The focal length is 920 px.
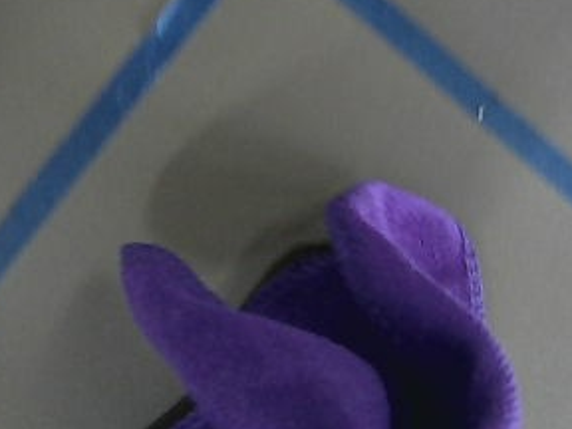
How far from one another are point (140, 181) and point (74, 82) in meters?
0.033

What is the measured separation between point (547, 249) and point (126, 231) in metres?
0.131

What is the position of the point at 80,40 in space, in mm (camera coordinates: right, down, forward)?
(-56, -48, 250)

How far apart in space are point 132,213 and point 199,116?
0.034 metres

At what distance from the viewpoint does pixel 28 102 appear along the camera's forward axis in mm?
252

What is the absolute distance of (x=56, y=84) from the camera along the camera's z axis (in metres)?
0.252

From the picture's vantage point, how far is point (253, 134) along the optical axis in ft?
0.870

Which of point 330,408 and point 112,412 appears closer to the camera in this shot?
point 330,408

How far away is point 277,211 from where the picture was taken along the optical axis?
0.272 metres

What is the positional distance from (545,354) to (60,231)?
0.157 metres

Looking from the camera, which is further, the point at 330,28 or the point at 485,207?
the point at 485,207

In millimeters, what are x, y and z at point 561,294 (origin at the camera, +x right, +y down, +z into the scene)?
(88, 26, 296)

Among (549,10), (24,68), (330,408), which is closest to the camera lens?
(330,408)

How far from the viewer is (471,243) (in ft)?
0.935

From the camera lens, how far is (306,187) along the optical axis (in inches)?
10.71

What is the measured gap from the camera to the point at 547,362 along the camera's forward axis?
0.301 metres

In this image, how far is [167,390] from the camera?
28.1 centimetres

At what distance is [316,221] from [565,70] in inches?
3.52

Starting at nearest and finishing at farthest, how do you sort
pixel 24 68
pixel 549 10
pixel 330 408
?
pixel 330 408 < pixel 24 68 < pixel 549 10

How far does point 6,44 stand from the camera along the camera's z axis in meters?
0.247

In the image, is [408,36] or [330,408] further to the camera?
[408,36]

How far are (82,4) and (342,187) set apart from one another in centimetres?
9.1

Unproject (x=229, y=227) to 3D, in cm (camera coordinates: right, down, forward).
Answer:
(-1.6, 0.4, 27.1)
